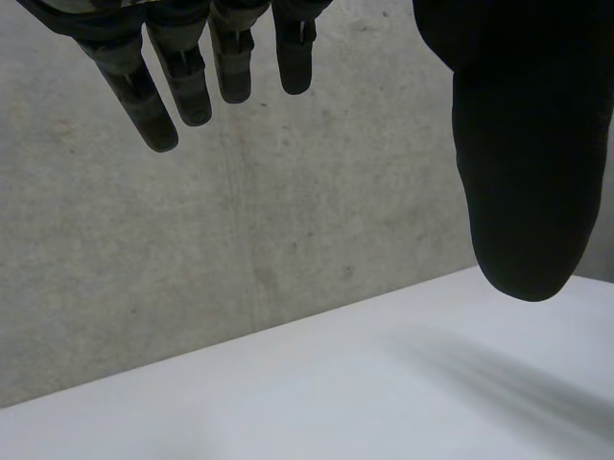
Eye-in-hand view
Q1. Distance, the spot at (x=468, y=402) to the spot at (x=461, y=251) (inches)? Digits only.
A1. 21.4

Q2. What's the camera's distance to the spot at (x=468, y=402) (inches)? Digits only.
A2. 17.8

Q3. Check whether the distance from the camera to the spot at (x=258, y=333) is below 10 inches. Write 1 for yes and 0 for no.
A3. 0

Q4. The spot at (x=258, y=333) from the spot at (x=402, y=105), distance (inches)? Digits only.
A4. 22.3

